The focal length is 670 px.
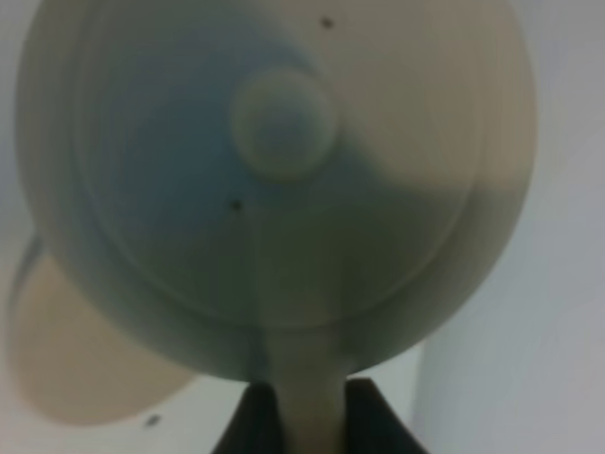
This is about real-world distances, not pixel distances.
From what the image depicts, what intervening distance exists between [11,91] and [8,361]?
81 millimetres

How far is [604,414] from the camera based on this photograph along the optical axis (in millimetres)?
378

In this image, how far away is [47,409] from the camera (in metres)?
0.215

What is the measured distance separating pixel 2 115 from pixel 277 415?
103 mm

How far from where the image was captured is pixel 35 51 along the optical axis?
0.509 ft

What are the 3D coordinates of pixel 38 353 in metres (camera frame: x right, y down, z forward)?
(-0.079, 0.038, 0.200)

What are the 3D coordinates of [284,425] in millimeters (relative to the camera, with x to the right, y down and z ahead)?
(-3, 30, 104)

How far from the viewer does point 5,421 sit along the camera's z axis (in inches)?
8.05

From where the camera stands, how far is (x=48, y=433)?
0.724 feet

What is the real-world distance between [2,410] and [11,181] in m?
0.077

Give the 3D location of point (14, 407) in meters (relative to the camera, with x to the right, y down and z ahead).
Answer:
(-0.088, 0.055, 0.204)

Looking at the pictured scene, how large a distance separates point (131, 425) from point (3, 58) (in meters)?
0.151

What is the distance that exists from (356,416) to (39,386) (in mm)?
142

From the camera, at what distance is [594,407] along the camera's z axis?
0.380 metres

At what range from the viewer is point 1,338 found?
18.8 centimetres

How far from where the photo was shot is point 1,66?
0.152 m

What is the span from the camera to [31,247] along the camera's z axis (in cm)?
18.1
